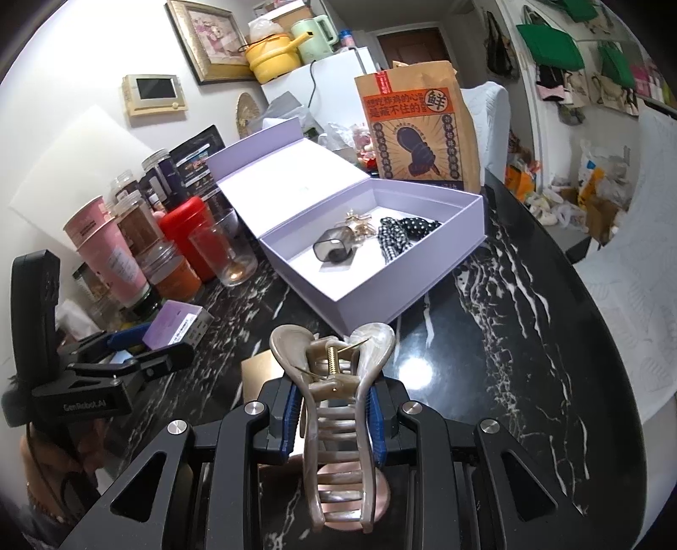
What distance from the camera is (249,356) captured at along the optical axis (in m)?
0.273

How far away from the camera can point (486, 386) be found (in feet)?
0.525

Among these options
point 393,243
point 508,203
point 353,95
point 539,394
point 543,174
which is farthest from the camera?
point 543,174

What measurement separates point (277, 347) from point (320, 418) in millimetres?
35

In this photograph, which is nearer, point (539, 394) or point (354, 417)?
point (354, 417)

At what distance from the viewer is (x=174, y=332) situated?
0.555 feet

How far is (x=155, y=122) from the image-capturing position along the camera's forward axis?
0.507m

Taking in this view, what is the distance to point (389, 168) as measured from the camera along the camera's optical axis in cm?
38.5

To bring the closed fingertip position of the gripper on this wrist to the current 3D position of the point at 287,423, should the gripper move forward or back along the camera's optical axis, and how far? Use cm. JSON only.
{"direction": "back", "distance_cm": 5.5}

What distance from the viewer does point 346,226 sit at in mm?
349

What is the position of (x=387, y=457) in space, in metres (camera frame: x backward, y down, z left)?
(-0.064, 0.049, -0.016)

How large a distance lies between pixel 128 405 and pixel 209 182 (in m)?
0.504

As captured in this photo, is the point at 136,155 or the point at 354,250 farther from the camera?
the point at 136,155

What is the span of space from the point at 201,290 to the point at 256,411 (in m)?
0.414

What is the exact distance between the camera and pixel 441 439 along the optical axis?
0.060 metres

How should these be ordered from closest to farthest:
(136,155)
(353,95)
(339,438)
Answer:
(339,438)
(136,155)
(353,95)

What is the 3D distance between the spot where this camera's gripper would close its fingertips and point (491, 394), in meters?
0.124

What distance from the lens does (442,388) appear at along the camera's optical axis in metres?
0.174

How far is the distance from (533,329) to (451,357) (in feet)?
0.266

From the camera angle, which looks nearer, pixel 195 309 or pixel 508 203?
pixel 195 309

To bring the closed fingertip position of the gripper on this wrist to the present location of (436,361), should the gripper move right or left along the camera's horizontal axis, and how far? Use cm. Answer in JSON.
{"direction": "right", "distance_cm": 8.2}

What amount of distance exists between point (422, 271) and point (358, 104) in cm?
100.7

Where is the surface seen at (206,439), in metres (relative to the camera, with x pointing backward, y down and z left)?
(-0.064, 0.046, 0.039)

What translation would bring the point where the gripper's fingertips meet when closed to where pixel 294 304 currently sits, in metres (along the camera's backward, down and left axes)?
(-0.188, -0.017, 0.049)

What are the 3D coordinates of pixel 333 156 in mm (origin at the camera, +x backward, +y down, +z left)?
(-462, -258, 0)

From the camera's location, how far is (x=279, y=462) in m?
0.065

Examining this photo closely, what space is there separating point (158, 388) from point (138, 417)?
0.181 ft
